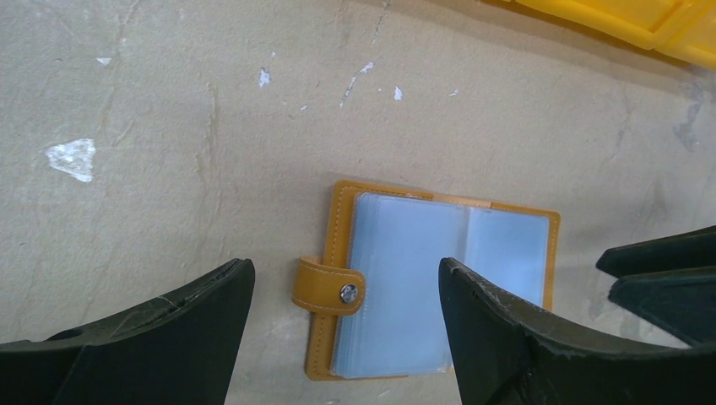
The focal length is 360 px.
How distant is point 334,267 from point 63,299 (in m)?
0.112

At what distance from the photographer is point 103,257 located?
14.9 cm

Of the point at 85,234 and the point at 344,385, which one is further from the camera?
the point at 344,385

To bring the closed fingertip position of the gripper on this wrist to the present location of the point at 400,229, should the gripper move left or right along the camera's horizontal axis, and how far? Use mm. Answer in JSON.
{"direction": "right", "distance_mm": 27}

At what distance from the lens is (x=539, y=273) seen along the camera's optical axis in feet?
0.751

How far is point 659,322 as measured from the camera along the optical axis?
0.529 ft

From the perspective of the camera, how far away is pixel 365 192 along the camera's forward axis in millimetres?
180

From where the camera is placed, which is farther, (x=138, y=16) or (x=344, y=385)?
(x=344, y=385)

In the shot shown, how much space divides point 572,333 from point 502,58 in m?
0.196

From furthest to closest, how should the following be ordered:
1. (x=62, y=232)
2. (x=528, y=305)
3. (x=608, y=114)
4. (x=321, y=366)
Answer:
(x=608, y=114) → (x=321, y=366) → (x=62, y=232) → (x=528, y=305)

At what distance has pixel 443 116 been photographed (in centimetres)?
20.9

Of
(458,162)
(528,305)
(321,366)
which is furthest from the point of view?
(458,162)

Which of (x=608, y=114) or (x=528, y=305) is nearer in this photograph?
(x=528, y=305)

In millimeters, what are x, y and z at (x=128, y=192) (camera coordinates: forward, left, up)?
(152, 99, 6)

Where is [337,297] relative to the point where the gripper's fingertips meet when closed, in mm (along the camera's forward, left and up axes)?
(17, 4, -17)

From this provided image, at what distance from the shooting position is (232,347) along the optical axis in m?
0.123

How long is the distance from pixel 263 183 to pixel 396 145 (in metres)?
0.074

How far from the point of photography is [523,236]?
22.4 centimetres

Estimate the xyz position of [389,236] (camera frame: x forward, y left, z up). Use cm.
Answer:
(18.3, -1.3, -1.5)

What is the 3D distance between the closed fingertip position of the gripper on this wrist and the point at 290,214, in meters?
0.046

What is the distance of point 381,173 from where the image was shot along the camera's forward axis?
0.196 meters

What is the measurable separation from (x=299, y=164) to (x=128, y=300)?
9.5cm

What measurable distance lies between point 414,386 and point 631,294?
121 mm

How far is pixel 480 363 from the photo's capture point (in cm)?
9.6

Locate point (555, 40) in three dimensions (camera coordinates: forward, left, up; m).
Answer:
(0.240, -0.128, 0.110)

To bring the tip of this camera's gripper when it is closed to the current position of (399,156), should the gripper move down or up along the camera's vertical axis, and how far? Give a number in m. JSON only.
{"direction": "up", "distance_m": 0.052}

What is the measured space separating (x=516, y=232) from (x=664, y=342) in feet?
0.664
